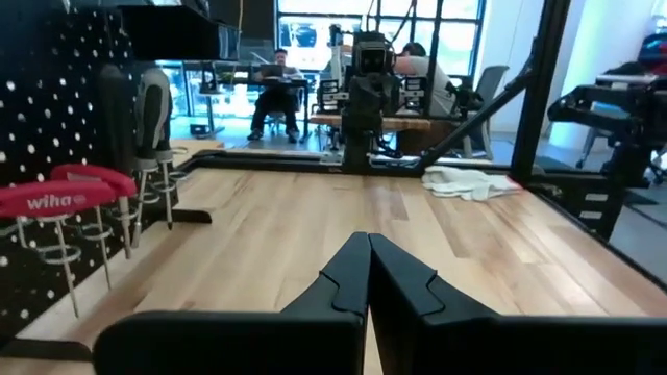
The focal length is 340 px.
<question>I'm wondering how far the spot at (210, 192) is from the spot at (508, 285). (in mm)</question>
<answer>Roughly 449 millimetres.</answer>
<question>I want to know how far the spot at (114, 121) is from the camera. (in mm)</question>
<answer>It's about 348 millimetres away.</answer>
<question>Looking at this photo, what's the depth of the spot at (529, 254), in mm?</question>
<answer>Estimated at 420 millimetres.</answer>
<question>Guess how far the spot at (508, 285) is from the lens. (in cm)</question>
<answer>35.7 centimetres.</answer>
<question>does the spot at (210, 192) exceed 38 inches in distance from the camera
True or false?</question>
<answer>False</answer>
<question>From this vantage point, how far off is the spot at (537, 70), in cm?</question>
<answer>About 66.7 centimetres from the camera.</answer>
